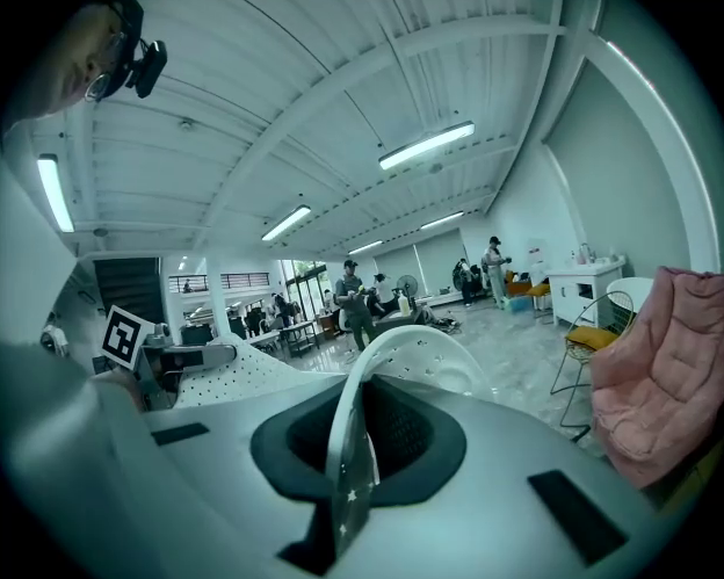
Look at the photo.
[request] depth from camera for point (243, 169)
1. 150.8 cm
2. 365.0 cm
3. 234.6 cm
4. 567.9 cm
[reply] 1.
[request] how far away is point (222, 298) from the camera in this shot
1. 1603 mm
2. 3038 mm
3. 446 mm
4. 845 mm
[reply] 2.
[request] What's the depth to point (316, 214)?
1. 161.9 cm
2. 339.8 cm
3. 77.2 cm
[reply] 2.
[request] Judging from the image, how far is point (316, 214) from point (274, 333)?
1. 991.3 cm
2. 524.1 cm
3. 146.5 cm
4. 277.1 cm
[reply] 4.
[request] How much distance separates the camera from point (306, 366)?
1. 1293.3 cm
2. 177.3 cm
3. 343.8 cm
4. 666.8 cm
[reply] 3.
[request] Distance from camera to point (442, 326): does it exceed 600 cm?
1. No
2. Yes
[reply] 1.
